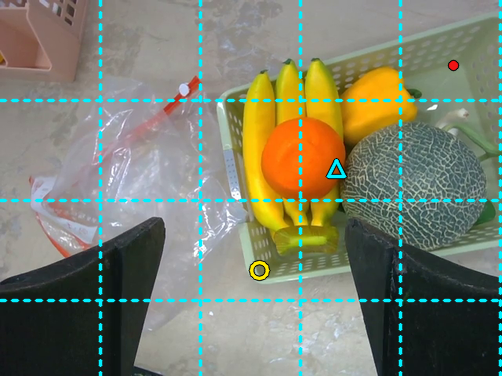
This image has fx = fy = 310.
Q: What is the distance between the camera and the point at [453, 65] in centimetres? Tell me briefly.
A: The distance from the camera to the point at [453, 65] is 35.4 centimetres.
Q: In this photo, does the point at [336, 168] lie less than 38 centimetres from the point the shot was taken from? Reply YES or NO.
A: YES.
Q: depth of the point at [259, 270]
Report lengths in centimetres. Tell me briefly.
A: From the viewpoint of this photo, the point at [259, 270] is 31.5 centimetres away.
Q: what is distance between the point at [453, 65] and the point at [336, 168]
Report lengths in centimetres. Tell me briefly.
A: distance from the point at [453, 65] to the point at [336, 168] is roughly 22.5 centimetres
